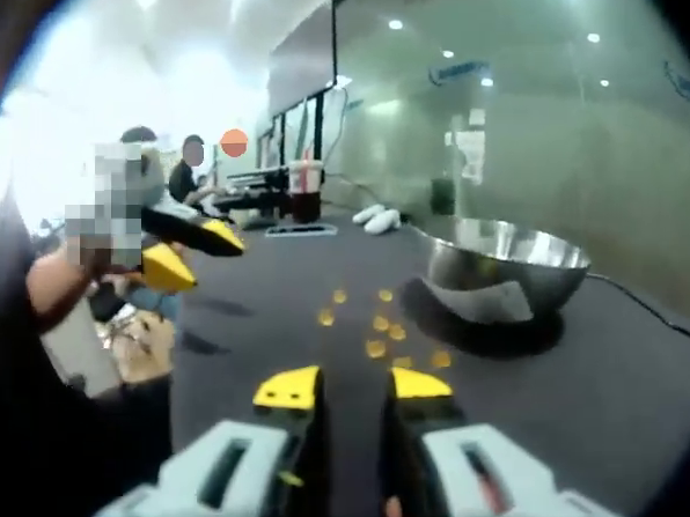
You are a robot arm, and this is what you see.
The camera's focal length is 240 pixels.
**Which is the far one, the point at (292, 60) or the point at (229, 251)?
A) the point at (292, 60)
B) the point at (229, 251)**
A) the point at (292, 60)

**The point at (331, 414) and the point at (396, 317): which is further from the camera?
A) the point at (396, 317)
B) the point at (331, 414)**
A) the point at (396, 317)

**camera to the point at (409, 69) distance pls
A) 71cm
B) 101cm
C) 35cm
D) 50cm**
A) 71cm

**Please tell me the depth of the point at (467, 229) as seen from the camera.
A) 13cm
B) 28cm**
B) 28cm

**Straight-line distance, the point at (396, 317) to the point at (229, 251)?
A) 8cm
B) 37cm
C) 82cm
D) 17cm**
D) 17cm

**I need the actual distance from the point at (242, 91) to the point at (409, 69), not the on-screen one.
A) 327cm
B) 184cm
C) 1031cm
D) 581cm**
A) 327cm

